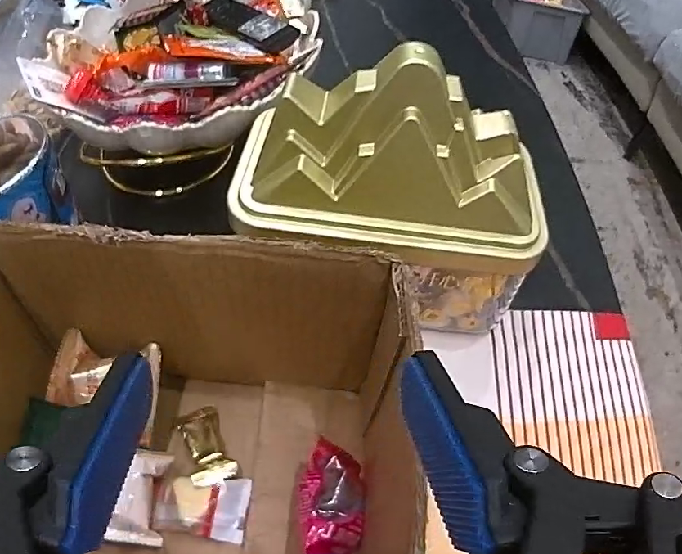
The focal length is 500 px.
(1) what is distance of the open cardboard box at pixel x=188, y=290 to the camera
(Unit: mm) Roughly is fine. Just the number.
Solution: 249
(2) camera to pixel x=371, y=132 distance pls
(Unit: mm) Roughly is fine. Just the number.
Solution: 279
(3) dist the gold-wrapped candy at pixel x=206, y=438 to the red packet at pixel x=333, y=495, in mm? Roughly is fine. Just the number.
Solution: 92
(4) please estimate depth for the red packet at pixel x=333, y=495
(Unit: mm) Roughly is fine. Just the number.
Solution: 254
(5) Tell me the distance between the camera and the gold-wrapped candy at pixel x=206, y=438. (Unit: mm) Roughly is fine. Just the number.
Solution: 298
(6) Pixel x=652, y=469 and pixel x=157, y=50: which is further from the camera?
Solution: pixel x=157, y=50
(7) I need to know: is pixel x=370, y=373 nearer the camera than pixel x=83, y=524 is?
Solution: no
(8) please estimate depth for pixel x=458, y=145
(Unit: mm) Roughly is fine. Just the number.
Solution: 278
